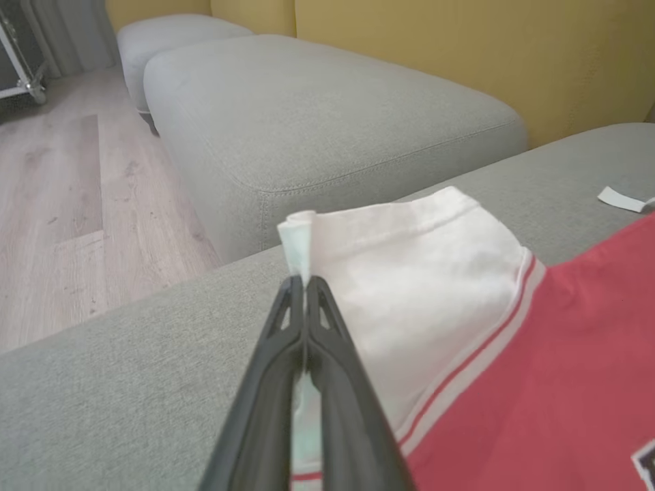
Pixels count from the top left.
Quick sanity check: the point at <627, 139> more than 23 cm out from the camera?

yep

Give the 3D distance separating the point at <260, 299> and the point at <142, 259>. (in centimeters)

72.8 cm

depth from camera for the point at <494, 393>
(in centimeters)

16.4 cm

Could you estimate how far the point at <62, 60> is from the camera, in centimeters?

241.3 cm

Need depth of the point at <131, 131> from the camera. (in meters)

1.484 m

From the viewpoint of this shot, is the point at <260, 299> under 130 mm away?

nope

